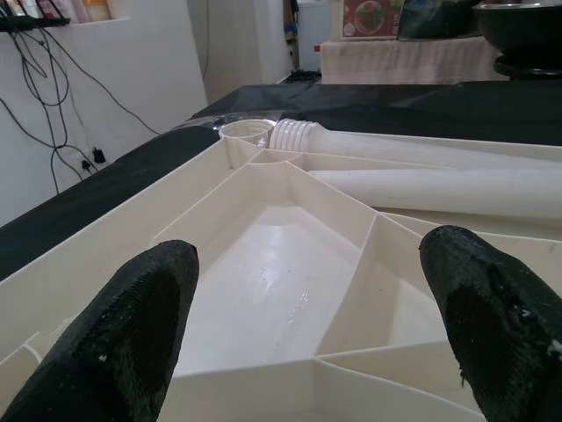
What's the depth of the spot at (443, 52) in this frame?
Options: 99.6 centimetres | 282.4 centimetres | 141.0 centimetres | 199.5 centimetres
99.6 centimetres

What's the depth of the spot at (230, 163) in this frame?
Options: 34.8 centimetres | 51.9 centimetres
34.8 centimetres

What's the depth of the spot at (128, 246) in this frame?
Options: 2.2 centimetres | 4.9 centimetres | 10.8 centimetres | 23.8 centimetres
23.8 centimetres

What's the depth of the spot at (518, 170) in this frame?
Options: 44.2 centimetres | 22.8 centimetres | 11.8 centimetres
22.8 centimetres

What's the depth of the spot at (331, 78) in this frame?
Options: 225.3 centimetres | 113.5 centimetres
113.5 centimetres

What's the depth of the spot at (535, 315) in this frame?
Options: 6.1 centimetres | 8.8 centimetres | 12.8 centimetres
6.1 centimetres

